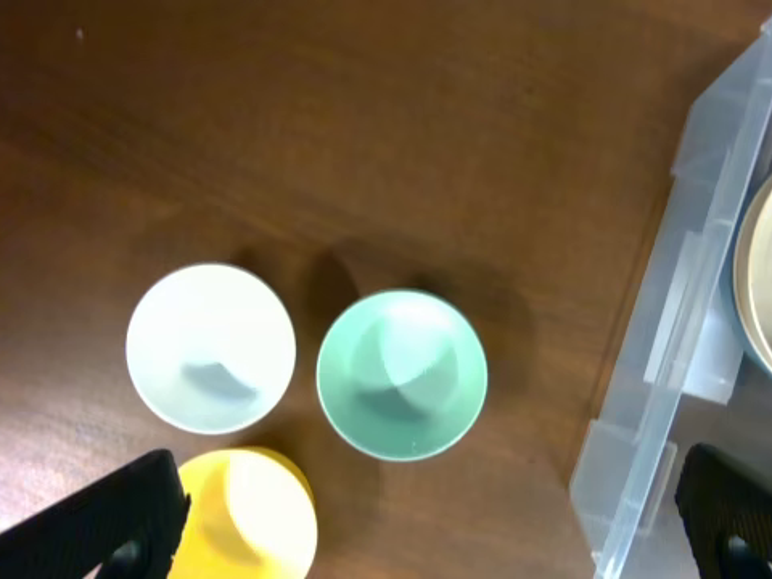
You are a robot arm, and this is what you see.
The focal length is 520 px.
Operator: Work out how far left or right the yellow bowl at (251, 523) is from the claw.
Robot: 14.7cm to the left
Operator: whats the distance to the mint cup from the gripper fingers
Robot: 32.1cm
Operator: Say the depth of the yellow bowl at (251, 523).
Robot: 41.2cm
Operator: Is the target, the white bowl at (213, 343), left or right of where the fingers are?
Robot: left
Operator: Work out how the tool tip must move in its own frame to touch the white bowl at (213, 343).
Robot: 17.7cm to the left, 14.5cm down and 27.9cm forward
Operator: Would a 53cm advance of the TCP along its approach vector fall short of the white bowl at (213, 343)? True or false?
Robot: false
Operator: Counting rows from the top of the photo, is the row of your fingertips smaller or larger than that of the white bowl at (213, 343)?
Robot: larger
